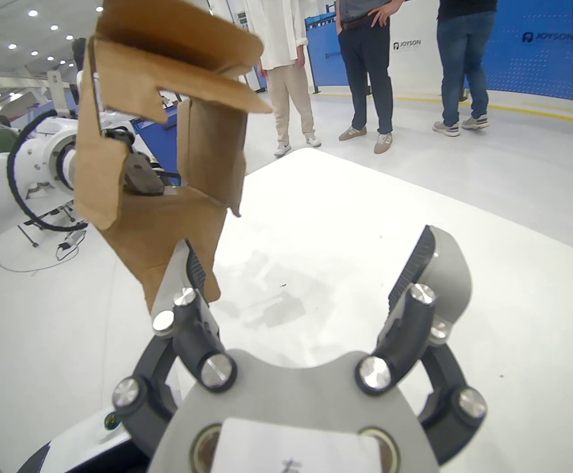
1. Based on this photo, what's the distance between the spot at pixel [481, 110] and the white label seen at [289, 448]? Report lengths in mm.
2599 millimetres.
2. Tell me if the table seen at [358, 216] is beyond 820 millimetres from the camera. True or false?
False.
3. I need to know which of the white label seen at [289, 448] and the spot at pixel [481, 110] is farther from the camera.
The spot at pixel [481, 110].
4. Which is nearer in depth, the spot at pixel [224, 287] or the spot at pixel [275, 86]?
The spot at pixel [224, 287].
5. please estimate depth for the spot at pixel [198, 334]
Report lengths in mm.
70 millimetres.
